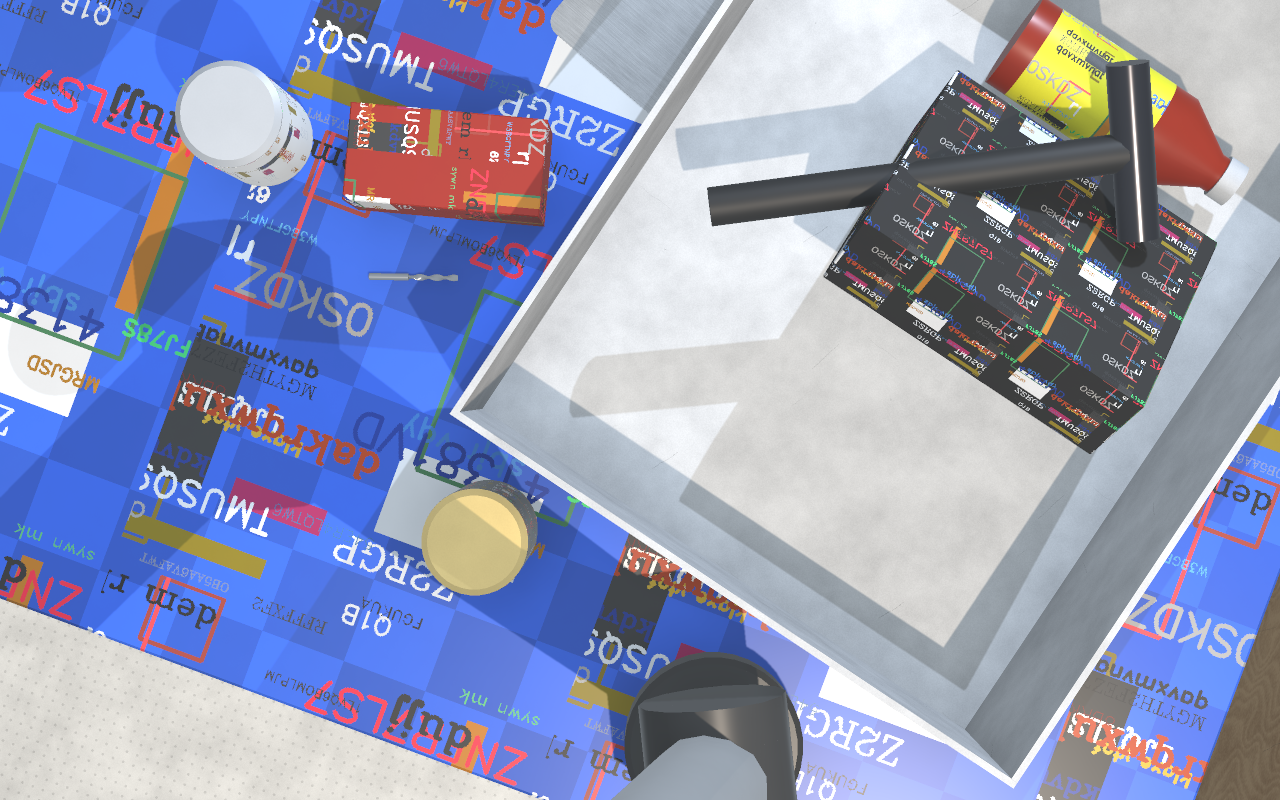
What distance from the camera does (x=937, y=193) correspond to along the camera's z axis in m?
1.212

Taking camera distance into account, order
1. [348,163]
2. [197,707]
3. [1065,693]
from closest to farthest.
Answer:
[1065,693]
[348,163]
[197,707]

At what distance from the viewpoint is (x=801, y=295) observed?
1.323 metres

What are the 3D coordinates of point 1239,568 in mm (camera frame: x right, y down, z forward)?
(406, 114, 1327)

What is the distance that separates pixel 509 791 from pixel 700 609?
2.620ft

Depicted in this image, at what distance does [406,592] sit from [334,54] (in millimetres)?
367

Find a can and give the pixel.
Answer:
(479,537)

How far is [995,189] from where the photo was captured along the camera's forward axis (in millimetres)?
1230

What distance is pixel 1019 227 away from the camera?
4.005ft

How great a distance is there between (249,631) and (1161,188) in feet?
2.249

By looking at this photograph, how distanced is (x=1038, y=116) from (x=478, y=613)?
1.638ft

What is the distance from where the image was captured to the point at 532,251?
1.326m

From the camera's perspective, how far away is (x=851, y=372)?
132.3cm

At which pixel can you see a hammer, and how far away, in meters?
(989, 169), 1.210 meters

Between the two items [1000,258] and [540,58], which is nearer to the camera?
[1000,258]

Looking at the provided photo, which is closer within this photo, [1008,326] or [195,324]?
[1008,326]

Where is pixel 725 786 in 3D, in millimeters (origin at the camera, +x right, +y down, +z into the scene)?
(47, 212, 1072)

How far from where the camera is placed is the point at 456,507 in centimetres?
120.5

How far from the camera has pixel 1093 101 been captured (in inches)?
49.56
